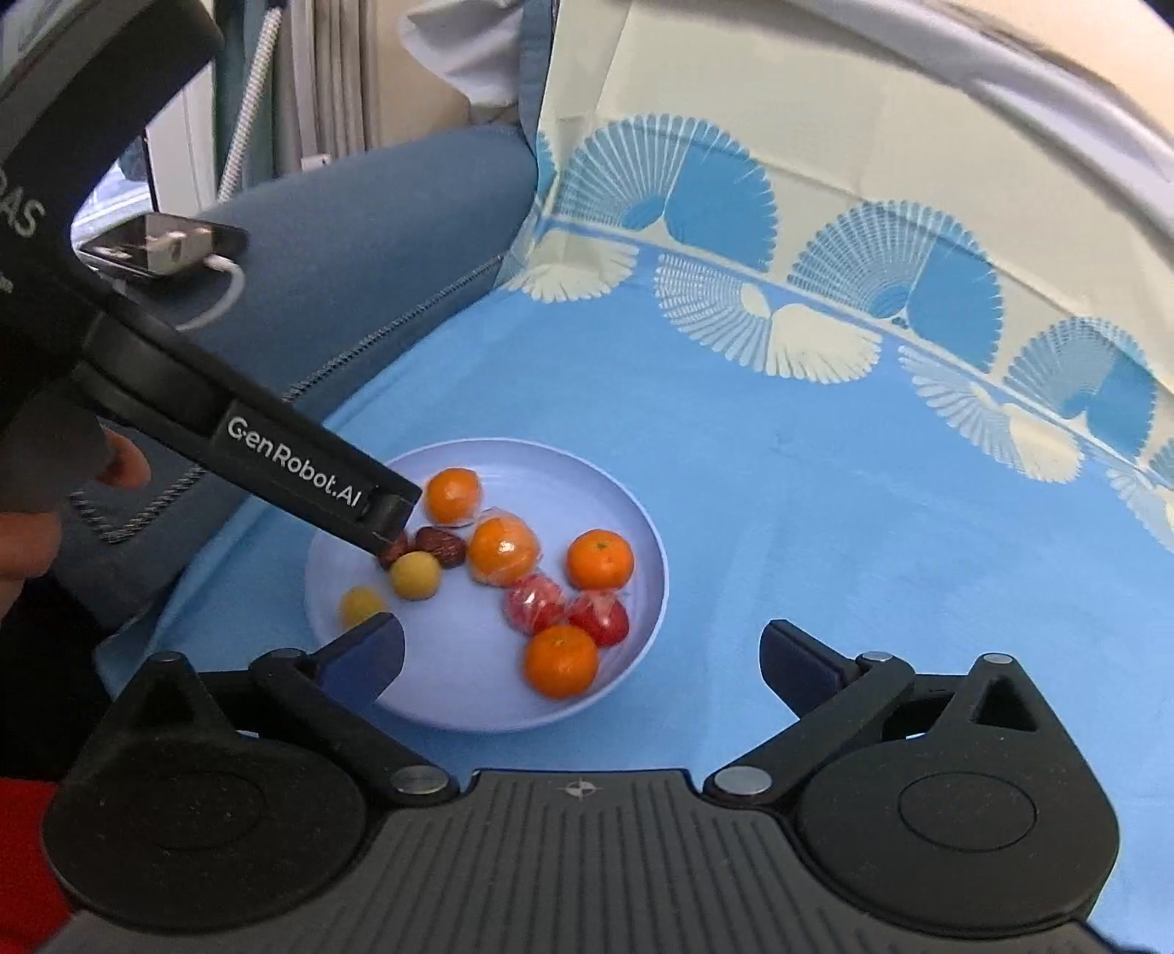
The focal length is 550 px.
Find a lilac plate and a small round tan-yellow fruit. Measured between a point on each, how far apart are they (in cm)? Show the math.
Lilac plate: at (462, 680), depth ≈ 26.5 cm
Small round tan-yellow fruit: at (417, 571), depth ≈ 28.8 cm
Gap across the image ≈ 6.0 cm
Depth gap = 28.8 − 26.5 = 2.3 cm
Total distance = √(gap across the image² + depth gap²) = √(6.0² + 2.3²) = 6.4 cm
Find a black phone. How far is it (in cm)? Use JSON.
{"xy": [152, 246], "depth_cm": 25.8}
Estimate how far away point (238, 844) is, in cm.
3.9
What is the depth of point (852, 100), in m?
0.44
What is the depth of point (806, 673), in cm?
10.6
